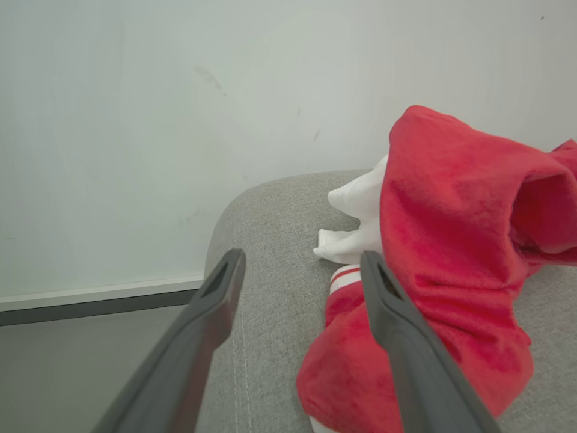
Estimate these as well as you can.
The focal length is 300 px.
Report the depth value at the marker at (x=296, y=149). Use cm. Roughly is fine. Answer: Not in the image
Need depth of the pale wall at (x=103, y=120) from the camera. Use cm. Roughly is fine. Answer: About 43 cm
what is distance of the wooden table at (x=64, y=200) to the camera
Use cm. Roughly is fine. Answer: Wooden table not visible
